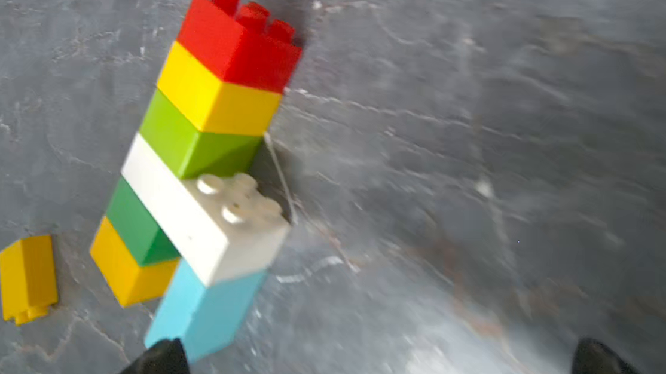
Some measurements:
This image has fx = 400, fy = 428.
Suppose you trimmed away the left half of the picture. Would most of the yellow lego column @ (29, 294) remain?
No.

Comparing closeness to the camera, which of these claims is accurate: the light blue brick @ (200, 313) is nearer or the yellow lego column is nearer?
The light blue brick is nearer.

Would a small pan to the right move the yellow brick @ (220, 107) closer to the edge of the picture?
Yes.

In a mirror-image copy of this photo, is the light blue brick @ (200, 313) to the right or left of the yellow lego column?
Left.

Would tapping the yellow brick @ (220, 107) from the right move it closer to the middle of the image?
No.

